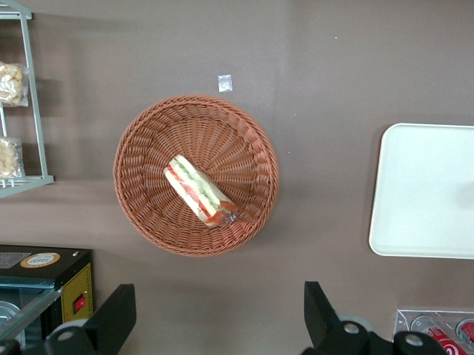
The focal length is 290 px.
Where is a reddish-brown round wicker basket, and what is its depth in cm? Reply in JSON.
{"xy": [148, 221], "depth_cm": 54.7}
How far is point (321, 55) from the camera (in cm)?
52.2
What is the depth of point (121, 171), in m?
0.513
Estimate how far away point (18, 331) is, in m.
0.405
